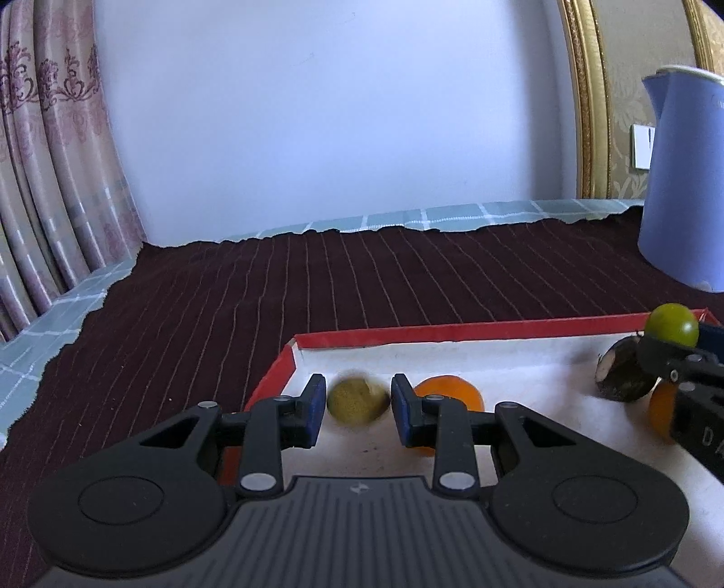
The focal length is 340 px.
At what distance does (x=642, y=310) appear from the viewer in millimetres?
221

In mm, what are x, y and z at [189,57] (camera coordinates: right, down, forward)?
(-433, -621, 611)

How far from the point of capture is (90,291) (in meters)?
0.498

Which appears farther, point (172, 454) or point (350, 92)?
point (350, 92)

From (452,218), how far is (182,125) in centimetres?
74.3

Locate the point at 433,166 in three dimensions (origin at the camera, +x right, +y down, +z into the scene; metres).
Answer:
(0.160, -0.294, 0.685)

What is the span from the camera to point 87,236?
755 mm

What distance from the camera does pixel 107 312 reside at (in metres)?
0.386

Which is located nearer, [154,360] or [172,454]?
[172,454]

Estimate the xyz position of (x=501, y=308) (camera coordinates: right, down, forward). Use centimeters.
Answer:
(11.6, 0.6, 26.2)

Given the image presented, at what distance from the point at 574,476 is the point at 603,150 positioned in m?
0.680

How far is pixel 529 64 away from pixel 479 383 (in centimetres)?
67.9

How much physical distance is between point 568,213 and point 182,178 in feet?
3.007

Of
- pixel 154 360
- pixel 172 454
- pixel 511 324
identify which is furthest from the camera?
pixel 154 360

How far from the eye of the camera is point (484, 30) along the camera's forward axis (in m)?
0.489

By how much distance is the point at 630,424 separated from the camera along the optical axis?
14.1 centimetres

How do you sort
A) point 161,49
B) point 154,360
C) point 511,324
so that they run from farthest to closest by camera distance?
point 161,49 → point 154,360 → point 511,324

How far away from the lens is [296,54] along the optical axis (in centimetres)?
59.2

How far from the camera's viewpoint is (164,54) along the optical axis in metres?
0.608

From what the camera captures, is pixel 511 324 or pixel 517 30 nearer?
pixel 511 324

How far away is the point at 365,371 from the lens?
214 mm

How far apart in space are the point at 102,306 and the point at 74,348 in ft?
0.395

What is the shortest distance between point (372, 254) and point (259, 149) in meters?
0.532
